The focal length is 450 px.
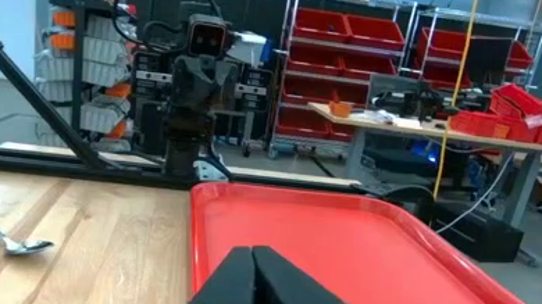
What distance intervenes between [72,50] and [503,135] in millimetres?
2510

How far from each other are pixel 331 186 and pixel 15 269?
0.570 m

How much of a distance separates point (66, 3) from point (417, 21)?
360.6 centimetres

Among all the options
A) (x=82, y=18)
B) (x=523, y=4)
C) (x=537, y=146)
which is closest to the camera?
(x=82, y=18)

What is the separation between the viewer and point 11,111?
3930 mm

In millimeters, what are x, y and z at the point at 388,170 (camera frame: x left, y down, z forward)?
(-858, 143, 3514)

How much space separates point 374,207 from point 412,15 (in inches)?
176.29

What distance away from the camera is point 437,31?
15.935 feet

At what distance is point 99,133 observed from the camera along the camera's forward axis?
110.70 inches

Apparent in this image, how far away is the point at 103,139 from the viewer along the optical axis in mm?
2891

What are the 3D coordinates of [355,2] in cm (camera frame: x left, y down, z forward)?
(-80.7, -148.0, 475.3)

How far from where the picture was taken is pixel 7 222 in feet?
1.644

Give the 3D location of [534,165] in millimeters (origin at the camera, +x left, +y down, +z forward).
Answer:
(-1708, 103, 3219)

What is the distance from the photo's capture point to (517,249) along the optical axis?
3.013 metres

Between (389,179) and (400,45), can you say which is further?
(400,45)

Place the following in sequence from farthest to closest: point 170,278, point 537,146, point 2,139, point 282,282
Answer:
point 2,139 > point 537,146 > point 170,278 > point 282,282

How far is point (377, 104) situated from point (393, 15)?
2222 millimetres

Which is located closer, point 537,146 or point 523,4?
point 537,146

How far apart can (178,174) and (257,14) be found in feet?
12.906

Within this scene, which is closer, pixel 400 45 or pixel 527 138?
pixel 527 138

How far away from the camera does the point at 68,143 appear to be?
682 millimetres

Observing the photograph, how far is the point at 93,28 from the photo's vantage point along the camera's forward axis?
8.191ft

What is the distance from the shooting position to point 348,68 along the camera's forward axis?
454.6 cm
